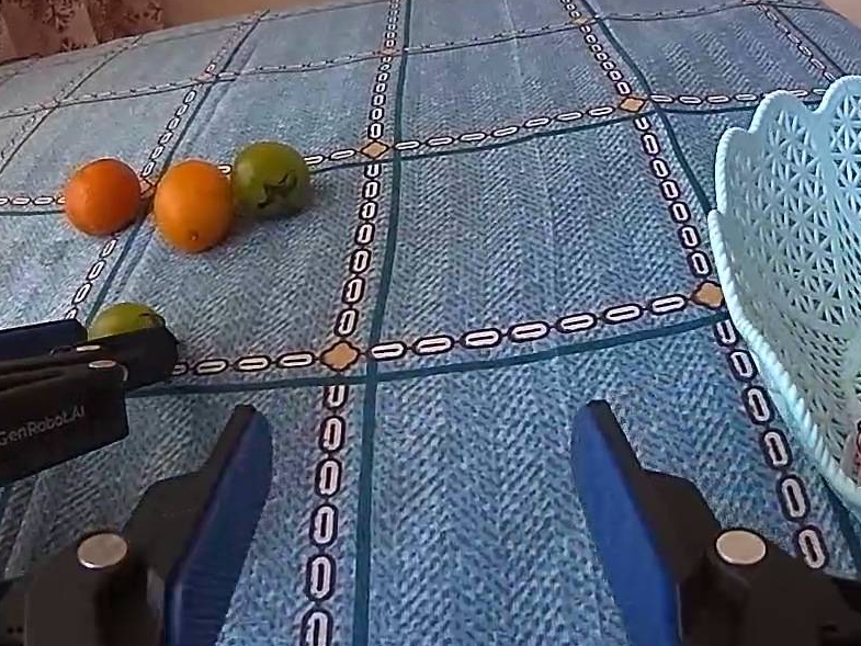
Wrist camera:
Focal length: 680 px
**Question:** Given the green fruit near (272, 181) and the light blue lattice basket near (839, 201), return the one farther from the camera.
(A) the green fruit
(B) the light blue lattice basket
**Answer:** A

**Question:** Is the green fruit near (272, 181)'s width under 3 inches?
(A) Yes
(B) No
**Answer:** A

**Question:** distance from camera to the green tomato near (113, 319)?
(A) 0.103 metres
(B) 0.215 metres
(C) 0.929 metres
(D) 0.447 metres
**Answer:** B

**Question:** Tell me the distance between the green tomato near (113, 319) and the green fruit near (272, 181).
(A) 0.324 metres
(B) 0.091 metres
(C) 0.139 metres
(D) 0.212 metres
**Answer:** B

